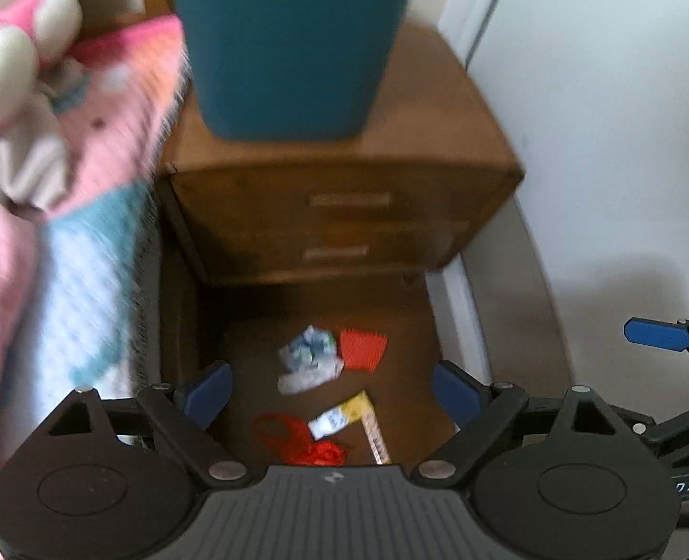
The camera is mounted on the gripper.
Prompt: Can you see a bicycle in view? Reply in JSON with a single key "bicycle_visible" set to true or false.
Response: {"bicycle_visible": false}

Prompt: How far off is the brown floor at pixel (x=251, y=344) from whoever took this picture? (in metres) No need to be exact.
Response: 0.78

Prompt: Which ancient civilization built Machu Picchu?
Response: The Inca

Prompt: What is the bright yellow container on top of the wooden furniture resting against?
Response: That container is teal, not yellow.

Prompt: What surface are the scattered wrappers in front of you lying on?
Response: They are lying on a dark brown floor.

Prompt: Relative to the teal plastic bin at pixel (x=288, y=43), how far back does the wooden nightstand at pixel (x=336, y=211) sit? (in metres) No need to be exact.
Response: 0.26

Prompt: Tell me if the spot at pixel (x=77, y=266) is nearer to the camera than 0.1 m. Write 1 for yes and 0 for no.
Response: 0

